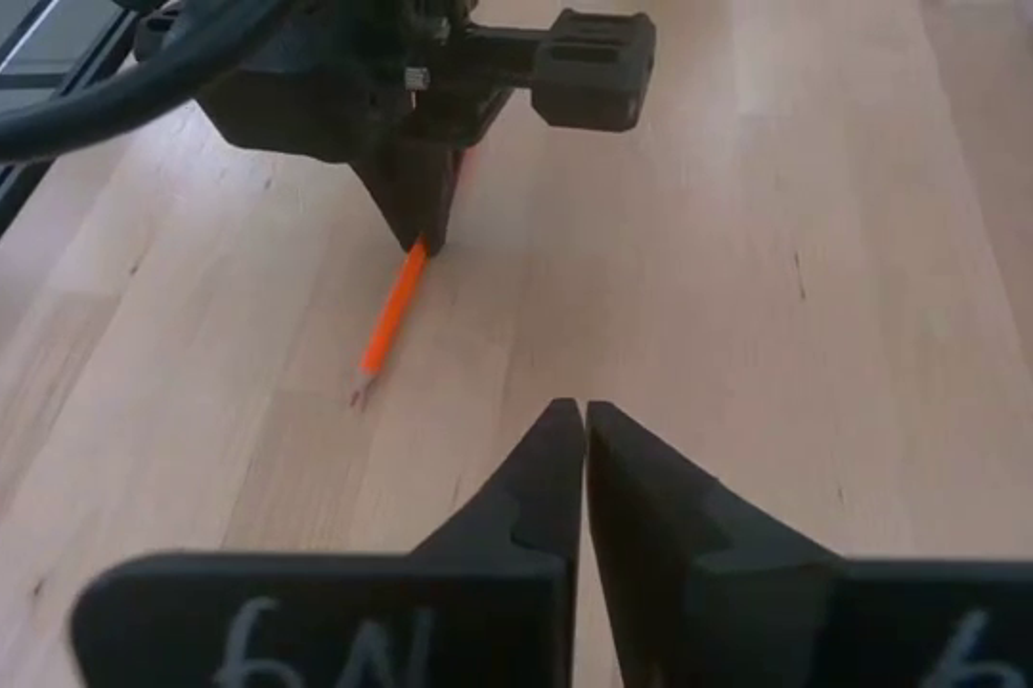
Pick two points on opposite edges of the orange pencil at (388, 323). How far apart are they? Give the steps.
Actual size: about 7.6 cm
Edges: (353, 406), (422, 246)
Apparent size = sqrt((422 - 353)^2 + (406 - 246)^2) = 174 px
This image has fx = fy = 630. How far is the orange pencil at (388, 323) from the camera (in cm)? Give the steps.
Distance from the camera = focal length * actual size / apparent size = 630 * 7.6 / 174 = 27.5 cm
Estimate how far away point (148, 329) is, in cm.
27.9
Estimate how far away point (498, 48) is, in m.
0.209
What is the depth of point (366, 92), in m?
0.174
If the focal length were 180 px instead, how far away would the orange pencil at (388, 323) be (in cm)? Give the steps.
Distance from the camera = focal length * actual size / apparent size = 180 * 7.6 / 174 = 7.9 cm
